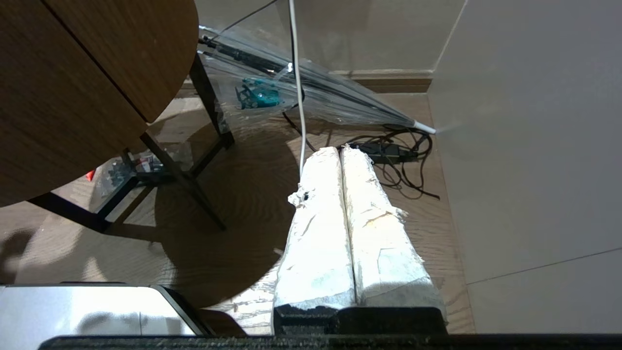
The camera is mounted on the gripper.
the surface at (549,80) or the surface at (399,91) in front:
the surface at (549,80)
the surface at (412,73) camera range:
32 inches
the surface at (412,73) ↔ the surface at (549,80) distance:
17 inches
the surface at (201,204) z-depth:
23 inches
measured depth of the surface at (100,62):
10 inches
